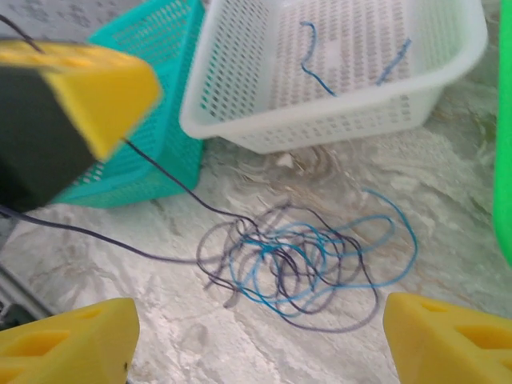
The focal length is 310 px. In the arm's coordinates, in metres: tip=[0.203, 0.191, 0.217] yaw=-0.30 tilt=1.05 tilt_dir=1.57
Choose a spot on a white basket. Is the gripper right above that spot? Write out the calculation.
White basket: at (251, 96)
Going straight down, the gripper lands at: (378, 350)
Error right in the image ≈ -0.092 m
Error up in the image ≈ 0.300 m
Image right, in the arm's axes = (cos(yaw), sin(yaw)) = (cos(-0.30), sin(-0.30)) = (0.955, -0.296)
Image up, in the arm's axes = (-sin(yaw), cos(yaw)) = (0.296, 0.955)
Move = error right × image right + error up × image up = -0.092 × (0.955, -0.296) + 0.300 × (0.296, 0.955) = (0.001, 0.314) m
New position = tip + move = (0.203, 0.191) + (0.001, 0.314) = (0.204, 0.505) m
Distance to move = √(0.001² + 0.314²) = 0.314 m
Lined up (within 0.02 m)? 0.314 ≥ 0.02, so no
